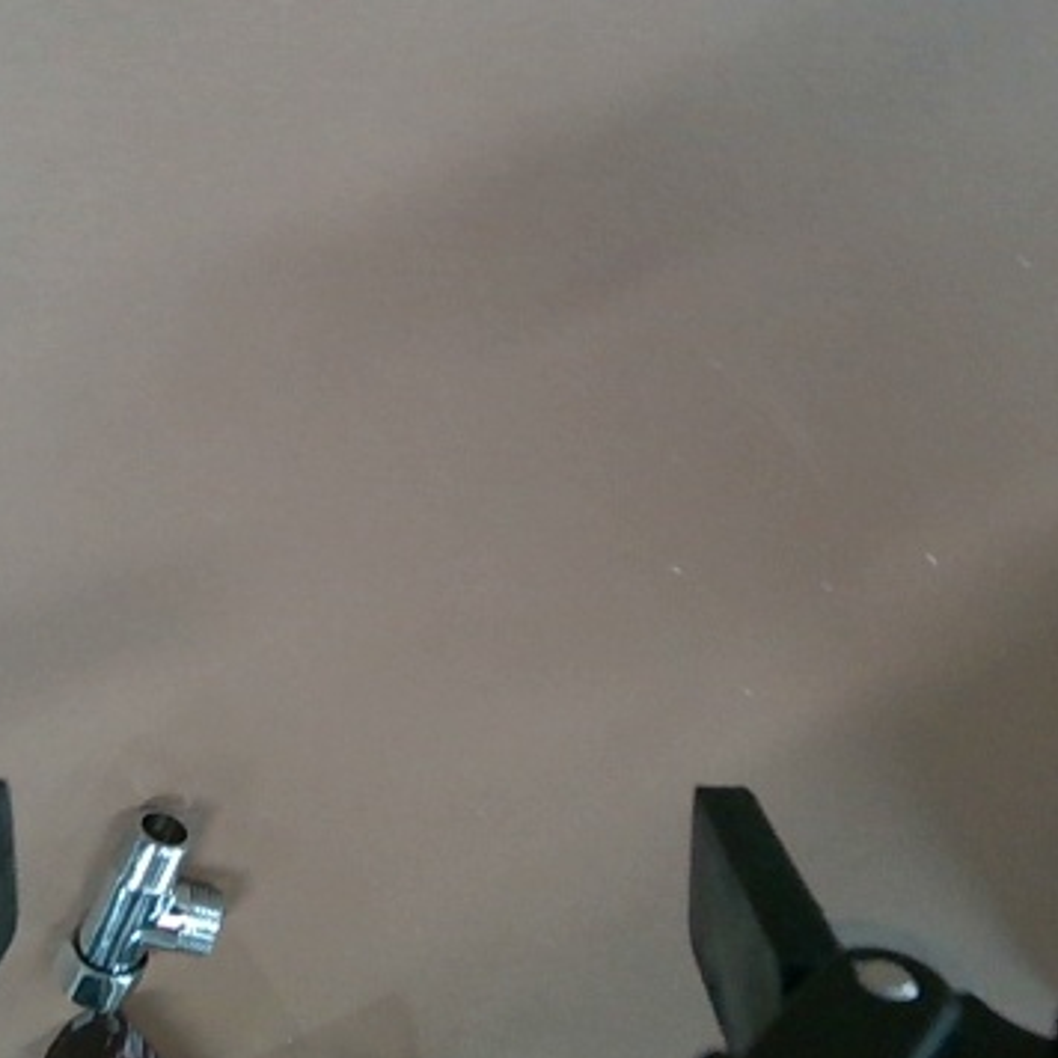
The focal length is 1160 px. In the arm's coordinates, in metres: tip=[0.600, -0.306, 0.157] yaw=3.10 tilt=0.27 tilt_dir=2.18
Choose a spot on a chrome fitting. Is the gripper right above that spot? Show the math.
Chrome fitting: pixel (150, 901)
Spot straight below the gripper: (289, 467)
Offset right in the picture: about -0.049 m
Offset up in the picture: about -0.126 m
Picture right, in the arm's axes = (cos(yaw), sin(yaw)) = (cos(3.10), sin(3.10)) = (-0.999, 0.042)
Picture up, in the arm's axes = (-sin(yaw), cos(yaw)) = (-0.042, -0.999)
Move = offset right * picture right + offset up * picture up = -0.049 * (-0.999, 0.042) + (-0.126) * (-0.042, -0.999) = (0.054, 0.124) m
Goal = tip + move = (0.600, -0.306) + (0.054, 0.124) = (0.654, -0.182) m
Distance to move = sqrt(0.054^2 + 0.124^2) = 0.135 m
Lined up (within 0.02 m)? 0.135 >= 0.02, so no
